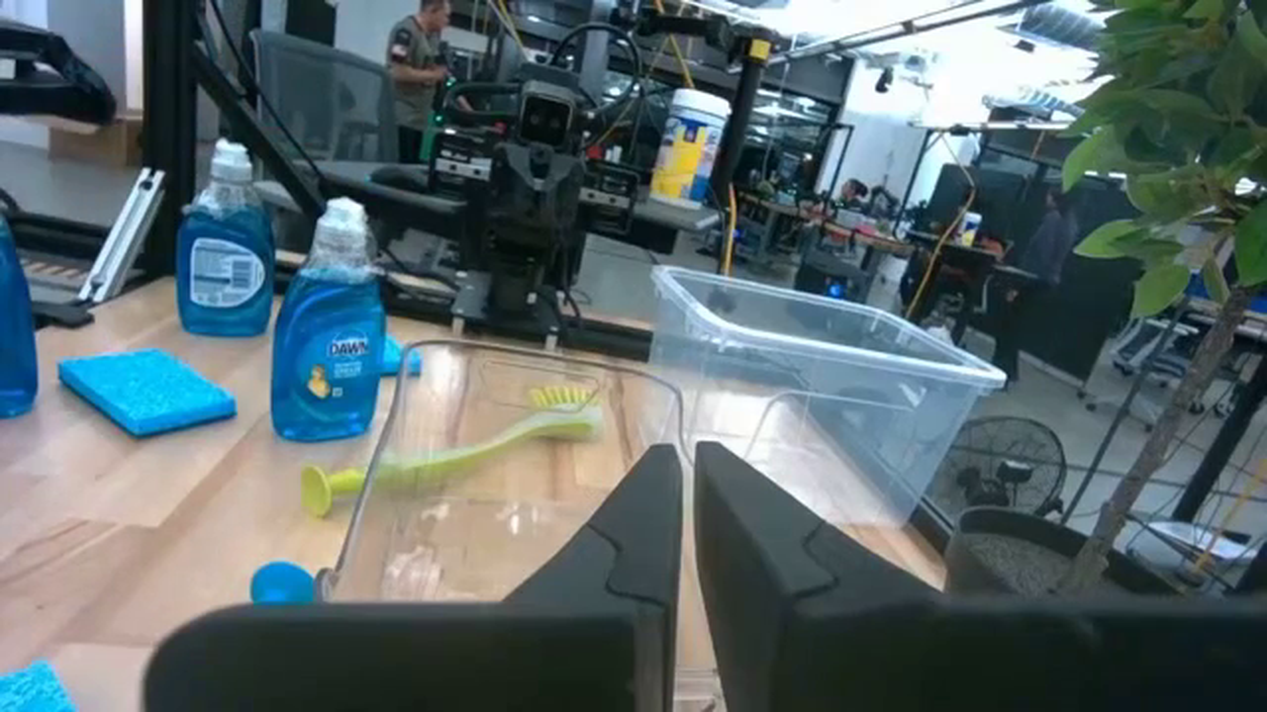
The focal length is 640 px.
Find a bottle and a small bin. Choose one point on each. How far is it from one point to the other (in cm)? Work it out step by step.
Bottle: pixel (331, 319), depth ≈ 42.0 cm
Small bin: pixel (824, 388), depth ≈ 44.9 cm
Difference in the image plane ≈ 33.6 cm
Depth difference = 44.9 - 42.0 = 2.9 cm
Distance = √(difference in the image plane² + depth difference²) = √(33.6² + 2.9²) = 33.7 cm
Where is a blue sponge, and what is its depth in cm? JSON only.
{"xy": [143, 386], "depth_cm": 43.1}
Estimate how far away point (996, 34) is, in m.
4.773
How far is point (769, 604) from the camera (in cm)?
6.6
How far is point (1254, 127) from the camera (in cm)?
23.6
